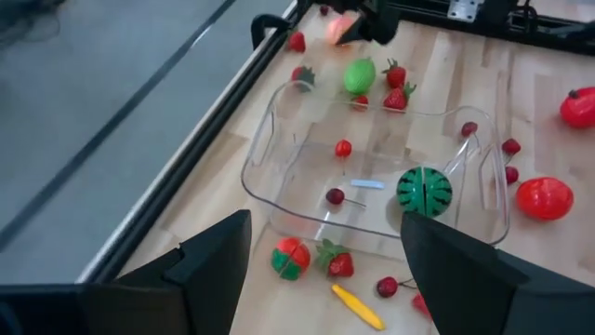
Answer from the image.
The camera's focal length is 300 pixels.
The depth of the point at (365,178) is 0.42m.
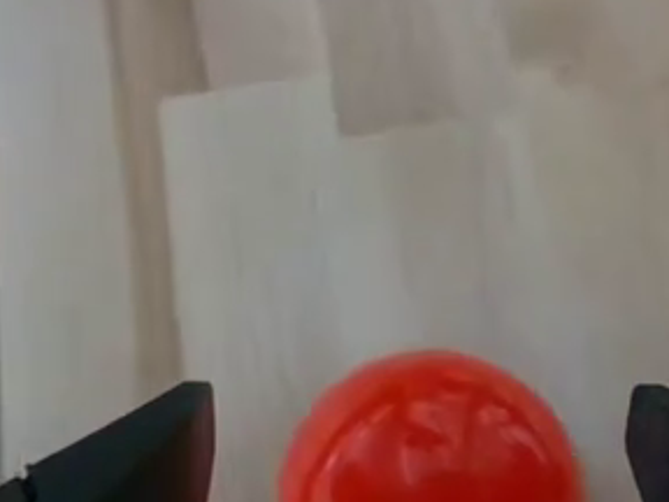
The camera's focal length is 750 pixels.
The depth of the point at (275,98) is 0.19m.
